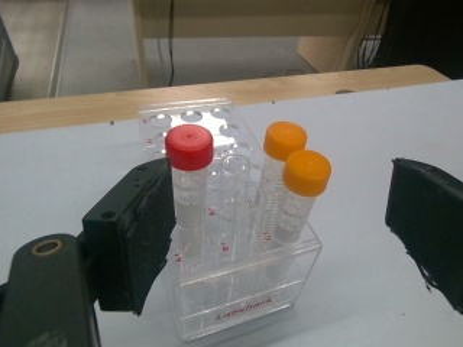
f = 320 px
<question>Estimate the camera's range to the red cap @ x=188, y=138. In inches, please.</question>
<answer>5.4 in</answer>
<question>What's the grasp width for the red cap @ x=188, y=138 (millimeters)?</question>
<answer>20 mm</answer>
